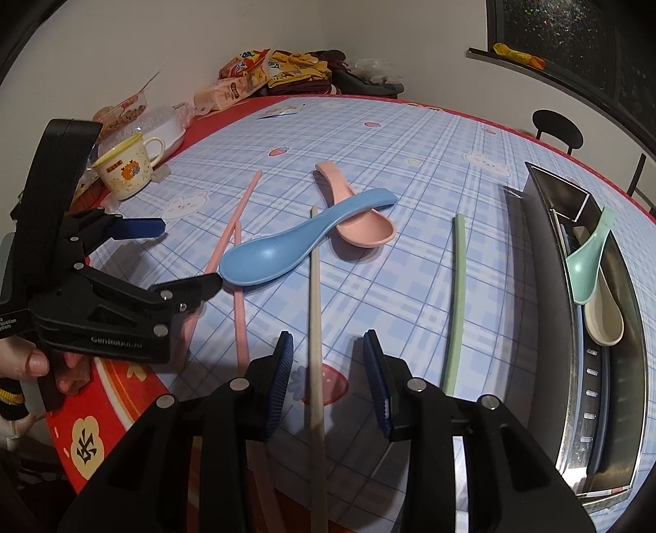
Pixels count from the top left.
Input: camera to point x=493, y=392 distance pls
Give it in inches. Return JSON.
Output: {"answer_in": 4.0}
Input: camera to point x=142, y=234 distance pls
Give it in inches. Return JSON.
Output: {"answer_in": 7.2}
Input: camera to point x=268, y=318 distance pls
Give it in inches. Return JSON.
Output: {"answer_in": 5.8}
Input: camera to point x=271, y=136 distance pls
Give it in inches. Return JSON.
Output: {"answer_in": 13.8}
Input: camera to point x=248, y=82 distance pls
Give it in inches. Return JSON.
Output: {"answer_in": 25.0}
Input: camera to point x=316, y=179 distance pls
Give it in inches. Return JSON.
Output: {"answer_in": 9.6}
